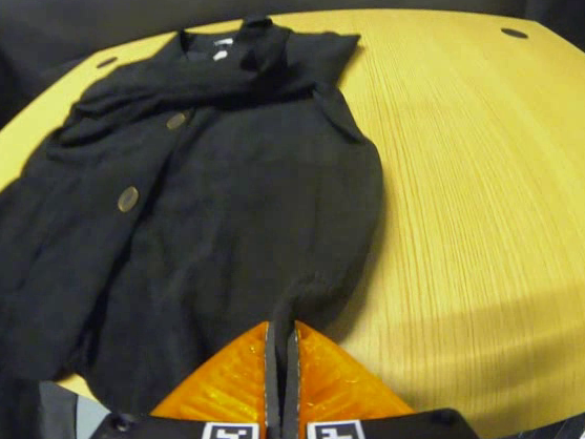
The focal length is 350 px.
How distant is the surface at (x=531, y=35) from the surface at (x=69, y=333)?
roughly 91.9 cm
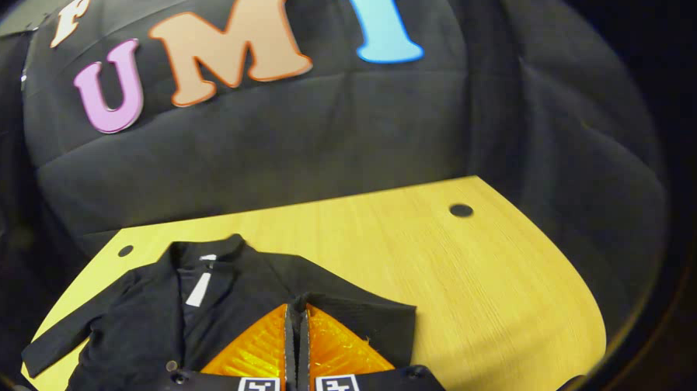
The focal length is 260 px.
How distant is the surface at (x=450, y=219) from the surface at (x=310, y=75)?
roughly 48.0 cm
